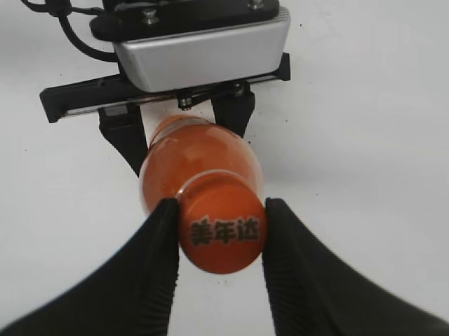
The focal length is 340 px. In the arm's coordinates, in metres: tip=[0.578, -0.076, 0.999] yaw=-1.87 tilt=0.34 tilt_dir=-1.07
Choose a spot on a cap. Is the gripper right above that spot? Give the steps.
Cap: at (222, 227)
Where the gripper would land: (222, 227)
Error right in the picture ≈ -0.003 m
Error up in the picture ≈ 0.005 m
Picture right, in the arm's axes = (cos(yaw), sin(yaw)) = (cos(-1.87), sin(-1.87)) = (-0.295, -0.956)
Picture up, in the arm's axes = (-sin(yaw), cos(yaw)) = (0.956, -0.295)
Move = error right × picture right + error up × picture up = -0.003 × (-0.295, -0.956) + 0.005 × (0.956, -0.295) = (0.006, 0.001) m
Target = tip + move = (0.578, -0.076) + (0.006, 0.001) = (0.584, -0.075) m
Length of the move = √(0.006² + 0.001²) = 0.006 m
Lined up (within 0.02 m)? 0.006 < 0.02, so yes
